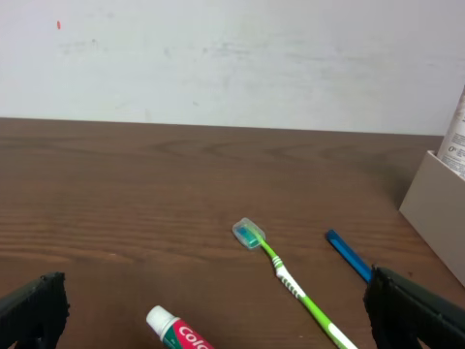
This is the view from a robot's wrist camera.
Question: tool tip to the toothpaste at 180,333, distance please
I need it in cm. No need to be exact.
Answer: 16

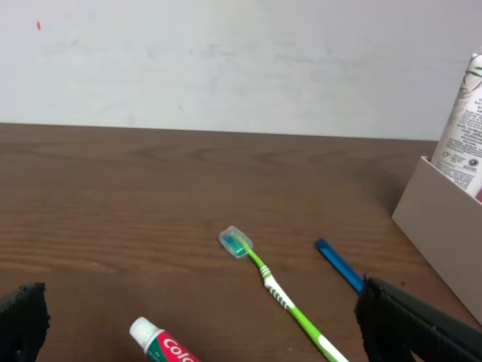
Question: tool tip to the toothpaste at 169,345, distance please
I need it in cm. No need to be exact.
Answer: 16

